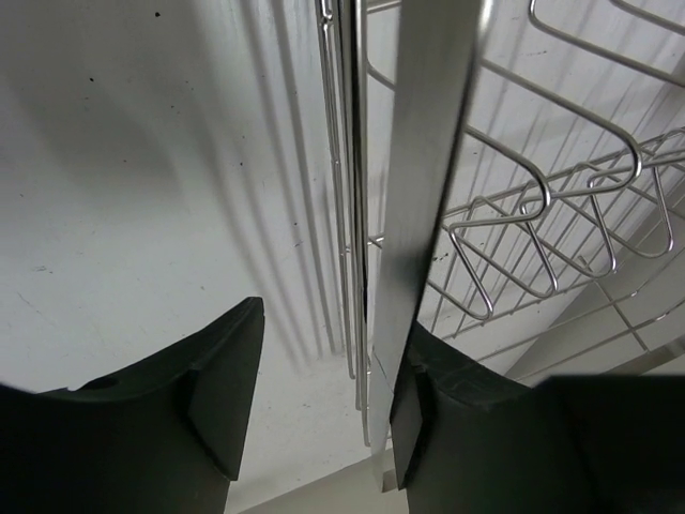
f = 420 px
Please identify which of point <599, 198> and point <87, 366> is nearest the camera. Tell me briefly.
Looks like point <87, 366>.
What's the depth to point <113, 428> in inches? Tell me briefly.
Close to 2.1 in.
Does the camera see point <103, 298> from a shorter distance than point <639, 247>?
yes
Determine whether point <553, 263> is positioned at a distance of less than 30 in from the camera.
yes
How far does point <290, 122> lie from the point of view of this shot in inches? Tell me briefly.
About 6.8 in.
